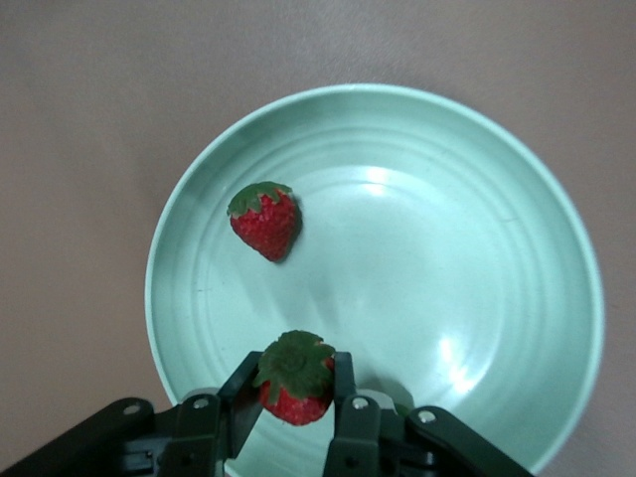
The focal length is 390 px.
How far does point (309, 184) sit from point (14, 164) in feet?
0.590

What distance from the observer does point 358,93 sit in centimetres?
16.1

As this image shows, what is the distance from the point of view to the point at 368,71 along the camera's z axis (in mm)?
183

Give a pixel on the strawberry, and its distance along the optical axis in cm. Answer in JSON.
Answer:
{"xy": [294, 378], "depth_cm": 13.5}

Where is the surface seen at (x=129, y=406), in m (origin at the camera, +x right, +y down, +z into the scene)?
(-0.056, 0.048, 0.112)

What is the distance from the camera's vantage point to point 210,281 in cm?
20.2

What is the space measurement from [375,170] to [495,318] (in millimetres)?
89

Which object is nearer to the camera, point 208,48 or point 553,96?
point 553,96

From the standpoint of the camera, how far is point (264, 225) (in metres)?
0.172

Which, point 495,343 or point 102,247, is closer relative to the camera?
point 495,343

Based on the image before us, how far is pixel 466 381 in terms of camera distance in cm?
18.3

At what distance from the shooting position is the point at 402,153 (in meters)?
0.177

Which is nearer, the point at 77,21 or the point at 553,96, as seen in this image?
the point at 553,96

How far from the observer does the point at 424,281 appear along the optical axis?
7.24 inches

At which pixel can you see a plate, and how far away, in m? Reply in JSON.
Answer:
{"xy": [388, 268], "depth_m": 0.187}

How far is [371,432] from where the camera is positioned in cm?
10.0

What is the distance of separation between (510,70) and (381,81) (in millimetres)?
57

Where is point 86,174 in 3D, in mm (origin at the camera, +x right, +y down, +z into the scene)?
(-133, -39, 217)

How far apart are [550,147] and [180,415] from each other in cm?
18.0
